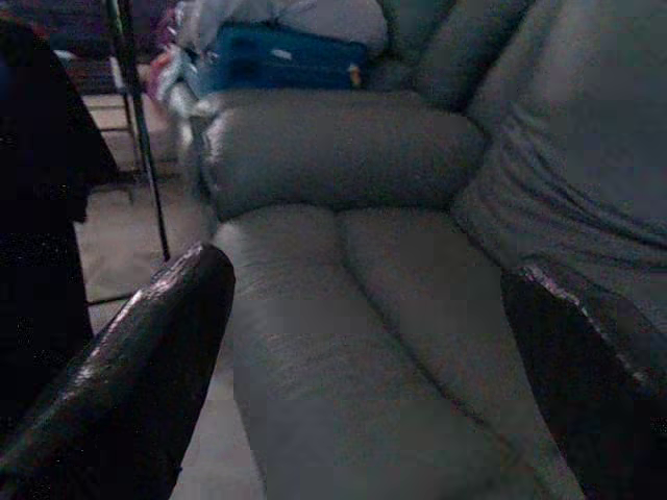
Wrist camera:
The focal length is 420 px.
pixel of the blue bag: [275, 57]
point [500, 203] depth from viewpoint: 77.8 cm
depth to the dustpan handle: Not in frame
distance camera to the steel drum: Steel drum not visible
